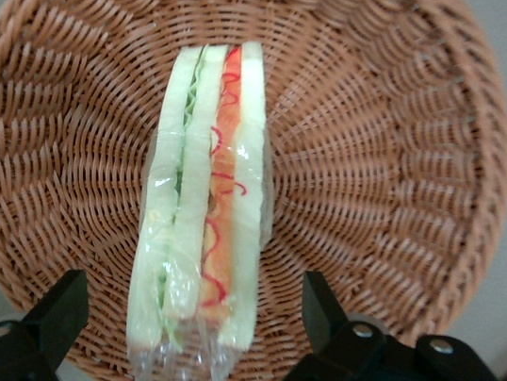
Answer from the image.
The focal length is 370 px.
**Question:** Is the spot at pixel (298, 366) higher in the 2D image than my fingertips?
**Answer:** no

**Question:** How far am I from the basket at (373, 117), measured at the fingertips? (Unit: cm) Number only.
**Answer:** 14.2

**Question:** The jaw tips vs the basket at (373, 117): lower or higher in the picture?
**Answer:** lower

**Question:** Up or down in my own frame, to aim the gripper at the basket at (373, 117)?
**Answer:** up

